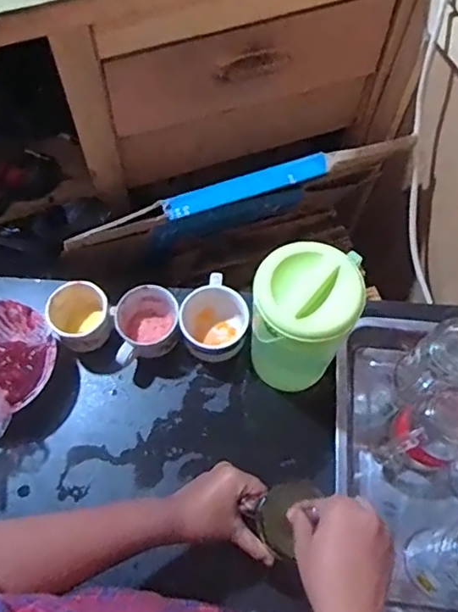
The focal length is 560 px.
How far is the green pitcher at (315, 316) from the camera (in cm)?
63.8
